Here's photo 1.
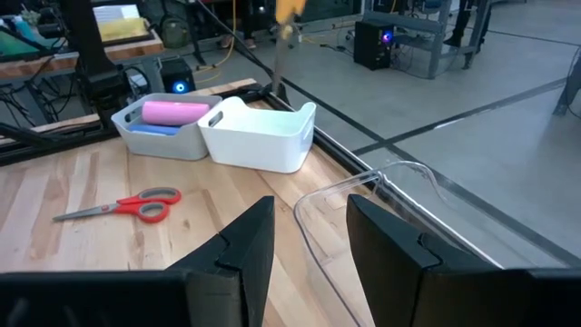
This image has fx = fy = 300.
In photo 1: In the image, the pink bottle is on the left.
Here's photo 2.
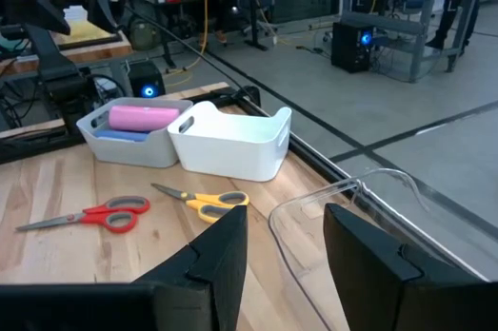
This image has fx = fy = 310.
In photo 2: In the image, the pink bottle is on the left.
